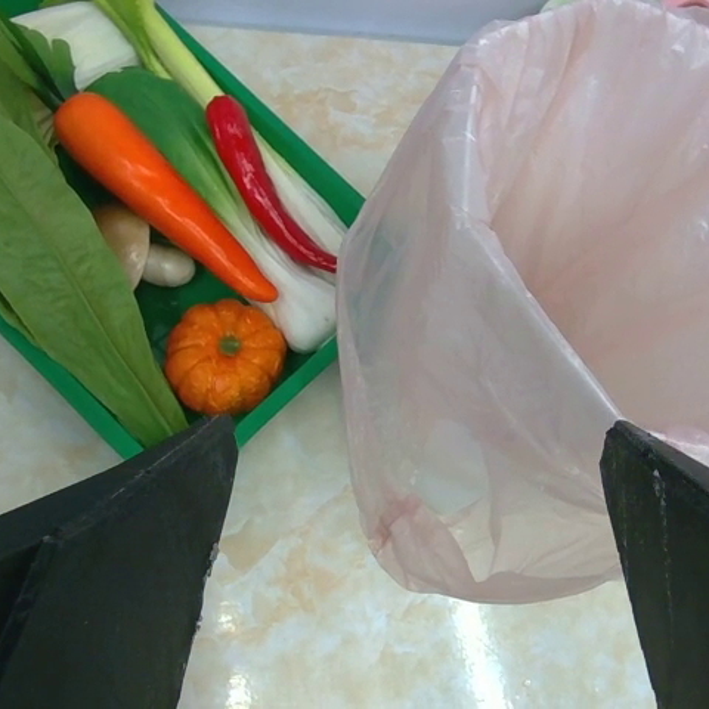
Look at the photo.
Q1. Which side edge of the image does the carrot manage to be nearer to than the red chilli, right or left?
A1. left

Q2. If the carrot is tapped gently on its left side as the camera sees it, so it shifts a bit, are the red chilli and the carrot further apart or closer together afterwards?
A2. closer together

